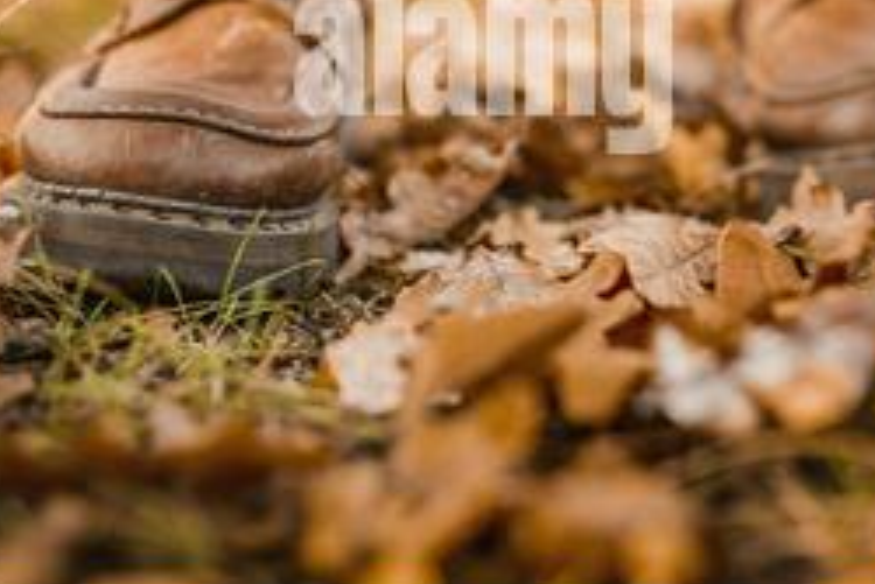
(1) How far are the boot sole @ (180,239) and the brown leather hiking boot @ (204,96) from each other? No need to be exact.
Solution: ~60 mm
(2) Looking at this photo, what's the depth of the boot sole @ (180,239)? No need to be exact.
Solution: ~684 mm
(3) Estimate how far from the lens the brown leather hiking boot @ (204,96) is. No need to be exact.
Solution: ~709 mm
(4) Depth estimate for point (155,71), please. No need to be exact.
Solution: ~720 mm
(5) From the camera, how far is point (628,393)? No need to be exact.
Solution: ~544 mm
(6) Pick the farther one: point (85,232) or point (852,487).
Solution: point (85,232)
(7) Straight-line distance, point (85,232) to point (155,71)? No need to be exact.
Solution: ~75 mm
